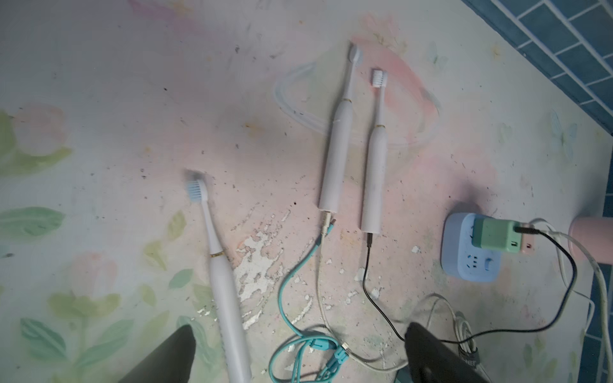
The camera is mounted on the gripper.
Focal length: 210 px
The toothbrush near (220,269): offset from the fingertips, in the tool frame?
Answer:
Left by 8.2 centimetres, down by 6.8 centimetres, forward by 10.9 centimetres
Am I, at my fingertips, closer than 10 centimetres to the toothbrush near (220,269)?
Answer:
No
